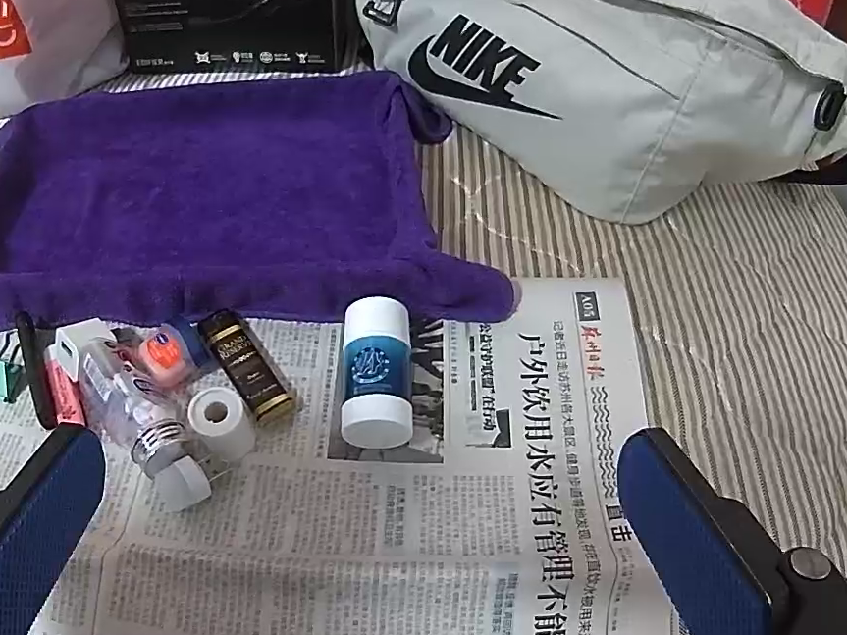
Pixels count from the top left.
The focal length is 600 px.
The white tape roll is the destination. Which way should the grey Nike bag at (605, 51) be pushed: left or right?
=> left
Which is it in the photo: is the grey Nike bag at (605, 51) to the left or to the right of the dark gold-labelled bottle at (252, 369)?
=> right
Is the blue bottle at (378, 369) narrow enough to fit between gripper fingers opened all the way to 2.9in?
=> yes
